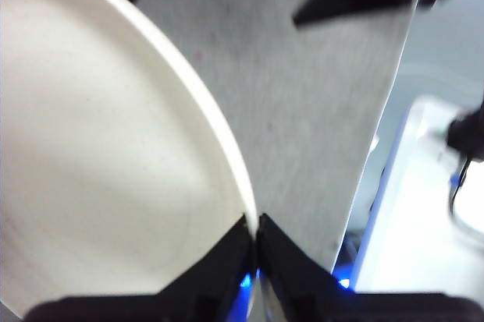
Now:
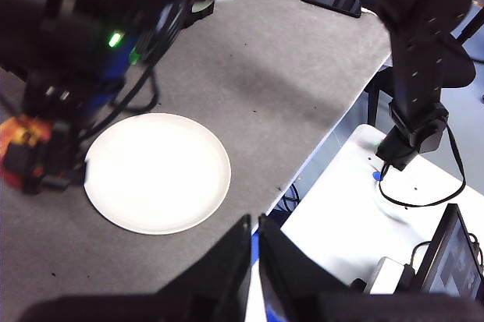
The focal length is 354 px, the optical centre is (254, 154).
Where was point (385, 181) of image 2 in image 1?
[467, 185]
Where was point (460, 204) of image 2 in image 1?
out of view
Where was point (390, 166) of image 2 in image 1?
[471, 162]
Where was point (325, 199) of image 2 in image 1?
[397, 242]
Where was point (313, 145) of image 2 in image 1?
[362, 158]
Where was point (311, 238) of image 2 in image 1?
hidden
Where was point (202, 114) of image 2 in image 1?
hidden
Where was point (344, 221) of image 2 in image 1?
[429, 269]
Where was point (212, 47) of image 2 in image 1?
[181, 32]
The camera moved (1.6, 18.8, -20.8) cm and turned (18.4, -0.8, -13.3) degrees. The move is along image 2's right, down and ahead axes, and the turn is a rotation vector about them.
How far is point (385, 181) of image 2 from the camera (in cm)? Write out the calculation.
Match in image 1: (467, 185)
Lens distortion: small
Without the rotation = (467, 185) rotated by (-18.4, 0.8, 13.3) degrees = (469, 364)
Parallax in y = 364 - 181 = 183 px
Pixels from centre = 364 - 154 = 210 px
Depth = (focal length · move down - pixels from centre · move ahead) / parallax = (354 · 18.8 - 210 · (-20.8)) / 183 = (6655.2 - (-4368)) / 183 = 11023.2 / 183 = 60.2 cm
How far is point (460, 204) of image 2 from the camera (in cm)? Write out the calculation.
Match in image 1: out of view, so can't triangulate
Estimated depth ≈ 61.0 cm
